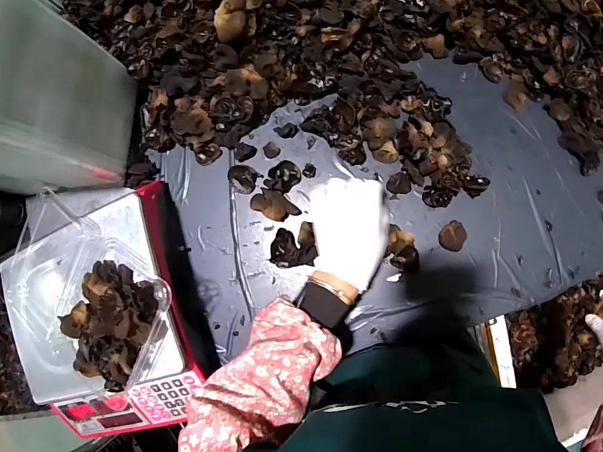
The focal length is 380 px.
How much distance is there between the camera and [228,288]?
508 millimetres

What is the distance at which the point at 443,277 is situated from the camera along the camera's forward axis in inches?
18.73

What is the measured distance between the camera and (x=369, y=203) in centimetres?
42.4

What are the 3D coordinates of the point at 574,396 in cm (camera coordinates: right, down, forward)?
(66.9, 41.3, 68.6)

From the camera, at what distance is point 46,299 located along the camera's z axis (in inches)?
16.85

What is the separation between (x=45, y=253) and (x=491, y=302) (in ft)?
2.037

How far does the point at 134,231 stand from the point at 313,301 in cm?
22.6

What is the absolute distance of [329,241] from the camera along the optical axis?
423 mm

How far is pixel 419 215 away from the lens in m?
0.488

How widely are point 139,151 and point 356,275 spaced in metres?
0.372

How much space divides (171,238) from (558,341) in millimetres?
900

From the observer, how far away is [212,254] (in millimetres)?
514

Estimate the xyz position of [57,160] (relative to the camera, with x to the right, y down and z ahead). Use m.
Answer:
(-0.295, -0.085, 0.380)

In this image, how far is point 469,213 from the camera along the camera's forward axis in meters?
0.479

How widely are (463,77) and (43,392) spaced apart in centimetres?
77.7

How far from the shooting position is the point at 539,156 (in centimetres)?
47.1

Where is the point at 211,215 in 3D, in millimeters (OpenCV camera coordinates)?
(-127, -16, 521)
